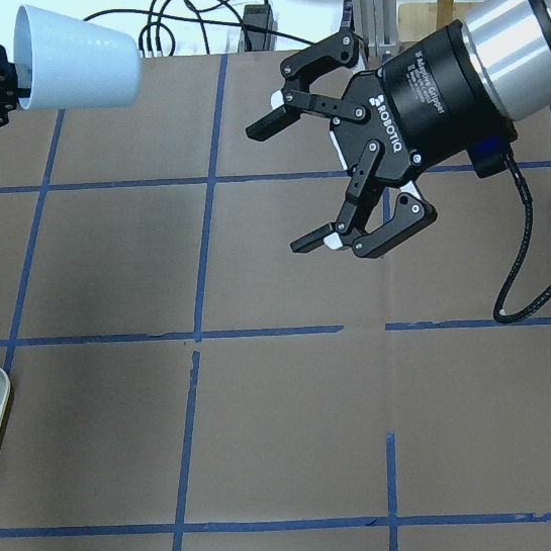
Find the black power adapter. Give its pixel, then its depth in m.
(258, 31), 1.185 m
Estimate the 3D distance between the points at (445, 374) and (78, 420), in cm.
45.0
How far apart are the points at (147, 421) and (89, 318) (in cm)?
16.6
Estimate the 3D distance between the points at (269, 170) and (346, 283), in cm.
21.5
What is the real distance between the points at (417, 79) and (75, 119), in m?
0.791
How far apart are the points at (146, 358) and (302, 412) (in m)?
0.215
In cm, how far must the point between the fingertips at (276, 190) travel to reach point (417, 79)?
14.1
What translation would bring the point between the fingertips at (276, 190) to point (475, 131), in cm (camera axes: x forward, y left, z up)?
-7.5, -13.6, 2.1
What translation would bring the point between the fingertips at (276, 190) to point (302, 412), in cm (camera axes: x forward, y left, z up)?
31.9, 1.2, -19.8
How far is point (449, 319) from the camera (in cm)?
88.0
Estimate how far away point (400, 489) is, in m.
0.799
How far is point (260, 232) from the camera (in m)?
0.951
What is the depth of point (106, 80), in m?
0.555
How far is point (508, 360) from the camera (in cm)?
86.1
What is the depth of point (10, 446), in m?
0.843
